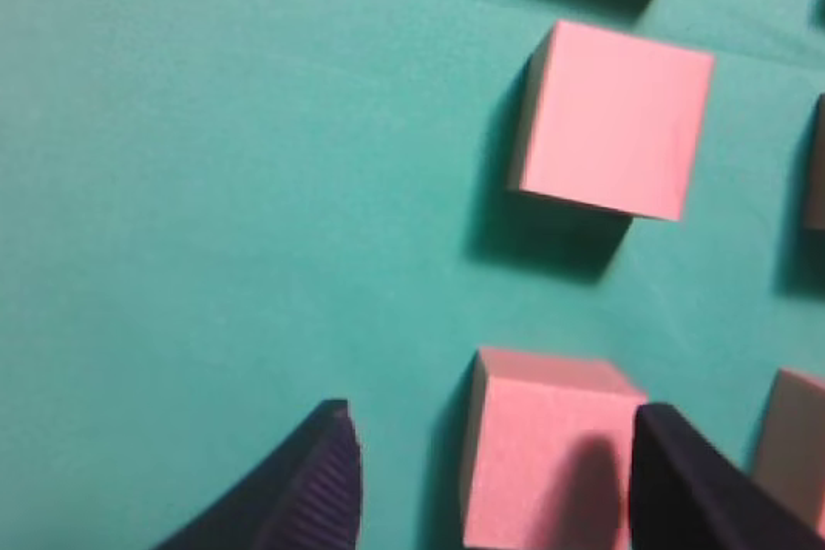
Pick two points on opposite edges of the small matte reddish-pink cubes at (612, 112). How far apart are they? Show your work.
True span ≈ 3.1 cm
Edge pixels: (592, 206), (629, 35)
Span in pixels = √((629 − 592)² + (206 − 35)²) = 175 px
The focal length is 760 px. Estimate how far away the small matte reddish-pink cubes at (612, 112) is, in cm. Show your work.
Depth = focal length × true span ÷ span in pixels = 760 × 3.1 ÷ 175 = 13.5 cm
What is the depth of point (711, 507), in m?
0.086
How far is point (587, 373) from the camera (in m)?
0.152
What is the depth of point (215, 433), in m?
0.161
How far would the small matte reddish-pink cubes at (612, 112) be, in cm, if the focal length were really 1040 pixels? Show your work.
Depth = focal length × true span ÷ span in pixels = 1040 × 3.1 ÷ 175 = 18.4 cm
